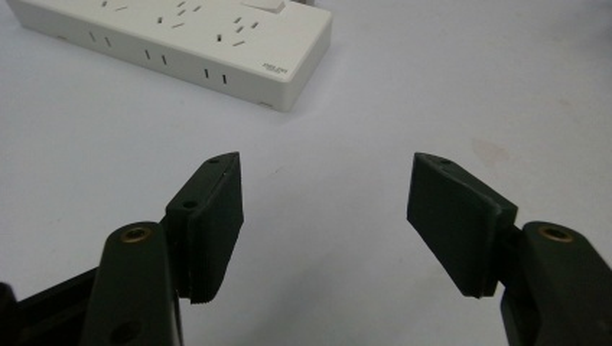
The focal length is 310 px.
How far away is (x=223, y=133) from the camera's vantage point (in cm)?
18.5

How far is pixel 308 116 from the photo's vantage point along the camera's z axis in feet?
0.65

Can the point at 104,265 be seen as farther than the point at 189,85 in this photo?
No

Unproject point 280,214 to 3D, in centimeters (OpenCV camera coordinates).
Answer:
(-1.3, 2.1, 15.8)

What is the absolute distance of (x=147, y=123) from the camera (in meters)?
0.18

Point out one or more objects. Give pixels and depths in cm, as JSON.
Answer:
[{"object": "power strip", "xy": [181, 43], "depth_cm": 19.2}]

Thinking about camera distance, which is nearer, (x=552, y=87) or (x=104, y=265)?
(x=104, y=265)

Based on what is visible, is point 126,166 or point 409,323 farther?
point 126,166

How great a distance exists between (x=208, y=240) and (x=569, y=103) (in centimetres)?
26.5

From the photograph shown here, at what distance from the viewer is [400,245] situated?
15.2 centimetres

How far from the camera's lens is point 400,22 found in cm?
26.4

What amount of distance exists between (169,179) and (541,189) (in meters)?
0.21

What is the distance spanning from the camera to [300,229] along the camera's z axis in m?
0.15

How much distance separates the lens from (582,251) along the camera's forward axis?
6.5 cm

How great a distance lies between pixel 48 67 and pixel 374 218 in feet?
0.76

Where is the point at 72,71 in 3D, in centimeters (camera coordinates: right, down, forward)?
(-15.5, -6.8, 20.6)

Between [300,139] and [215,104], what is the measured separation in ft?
0.20

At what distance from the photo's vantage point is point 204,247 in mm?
74
